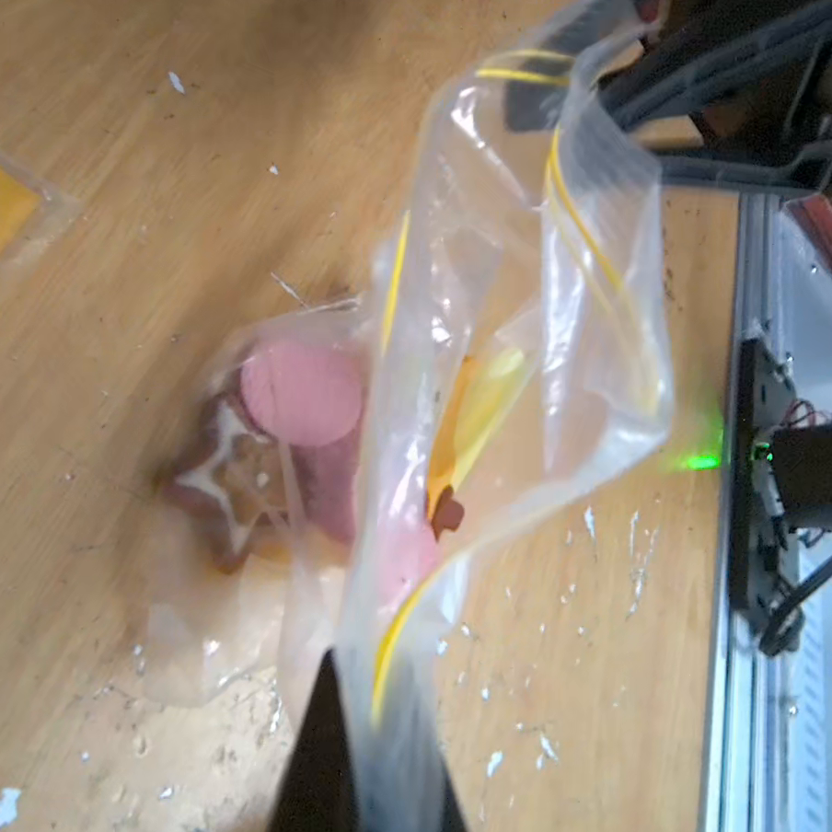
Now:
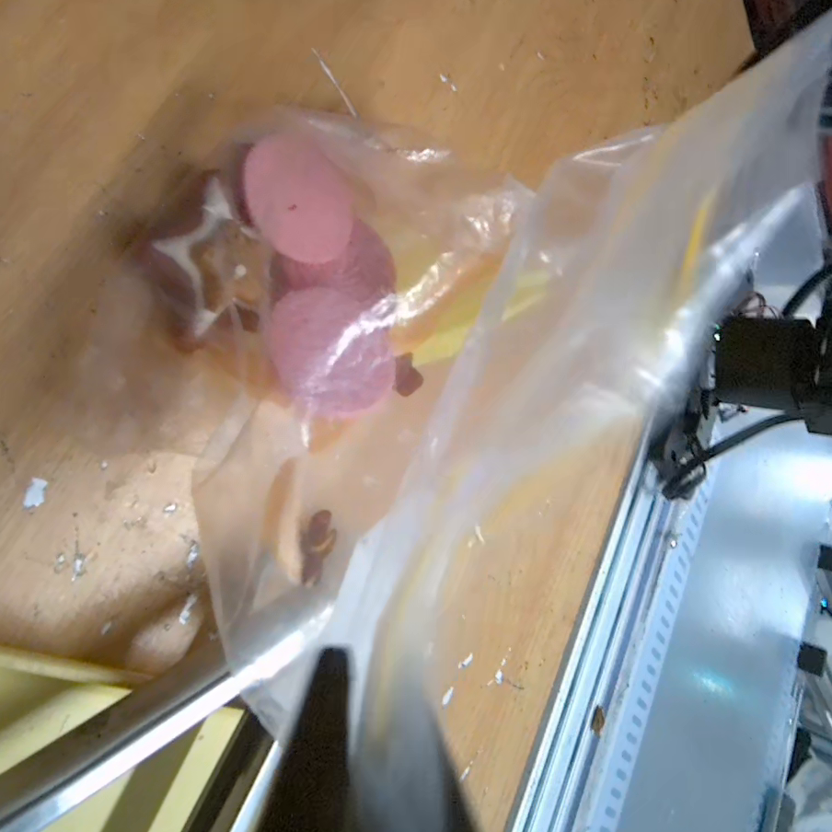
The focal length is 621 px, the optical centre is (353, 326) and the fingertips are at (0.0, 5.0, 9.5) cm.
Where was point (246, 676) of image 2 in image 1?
out of view
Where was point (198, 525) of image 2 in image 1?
[203, 807]
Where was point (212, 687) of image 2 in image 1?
out of view
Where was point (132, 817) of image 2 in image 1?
out of view
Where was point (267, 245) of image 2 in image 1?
[282, 444]
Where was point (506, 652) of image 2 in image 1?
out of view
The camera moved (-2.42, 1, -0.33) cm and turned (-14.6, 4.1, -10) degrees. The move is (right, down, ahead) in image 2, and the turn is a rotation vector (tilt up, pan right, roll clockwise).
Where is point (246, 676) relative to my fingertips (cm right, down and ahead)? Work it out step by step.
Match in image 1: out of view, so can't triangulate
Depth: about 18.9 cm
Right of the camera: about -3.3 cm
Down from the camera: about 10.0 cm
Offset = (right, down, depth) - fingertips = (-3.3, 10.0, 18.9) - (0.0, 5.0, 9.5) = (-3.3, 5.0, 9.4) cm
Between the fingers? no
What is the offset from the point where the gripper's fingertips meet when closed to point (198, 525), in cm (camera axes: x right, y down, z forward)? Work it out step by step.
Match in image 1: (203, 807)
Lens distortion: small
With the camera's turn undone = (203, 807) rotated by (14.6, -4.1, 10) degrees = (120, 568)
Parallax in x = 120 - 198 = -78 px
Pixels from centre = 120 - 353 = -233 px
Depth = (focal length * move right - pixels from centre * move ahead) / parallax = (621 * (-2.42) - (-233) * (-0.33)) / (-78) = (-1502.82 - 76.89) / (-78) = -1579.71 / (-78) = 20.3 cm
Right of the camera: about -5.1 cm
Down from the camera: about 6.1 cm
Offset = (right, down, depth) - fingertips = (-5.1, 6.1, 20.3) - (0.0, 5.0, 9.5) = (-5.1, 1.1, 10.8) cm
Between the fingers? no
